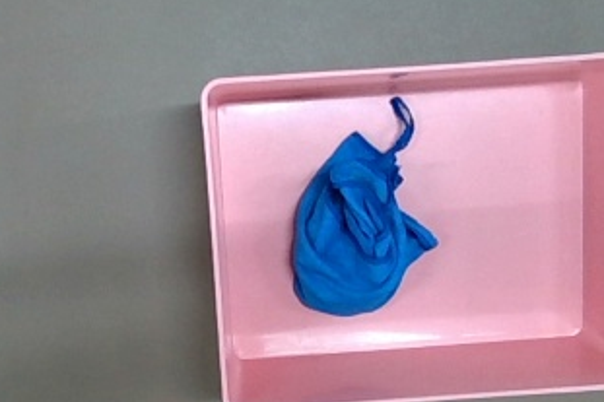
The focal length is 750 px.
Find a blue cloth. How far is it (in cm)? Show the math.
Pixel: (356, 243)
Opposite edges: (319, 172), (417, 257)
Size in the image = √((417 − 319)² + (257 − 172)²) = 130 px
Physical size ≈ 10.3 cm
Distance = focal length × physical size / size in the image = 750 × 10.3 / 130 = 59.4 cm
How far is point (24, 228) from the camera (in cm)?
61.9
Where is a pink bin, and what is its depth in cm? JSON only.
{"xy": [533, 162], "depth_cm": 60.9}
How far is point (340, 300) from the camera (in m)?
0.601
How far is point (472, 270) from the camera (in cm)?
62.2
